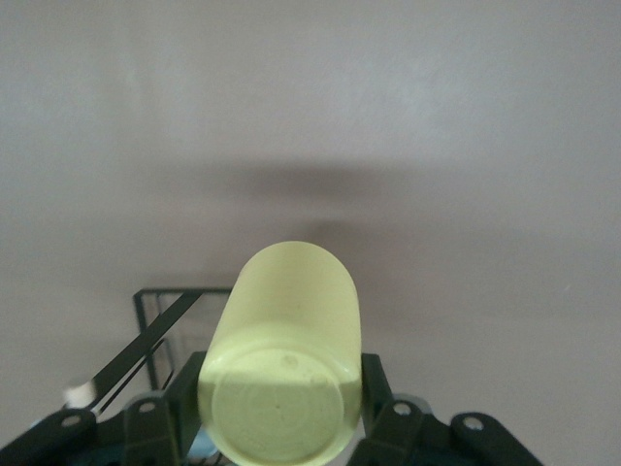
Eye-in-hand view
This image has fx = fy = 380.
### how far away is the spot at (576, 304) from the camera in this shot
approx. 343 mm

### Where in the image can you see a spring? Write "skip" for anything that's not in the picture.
skip

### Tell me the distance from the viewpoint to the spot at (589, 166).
approx. 313 mm

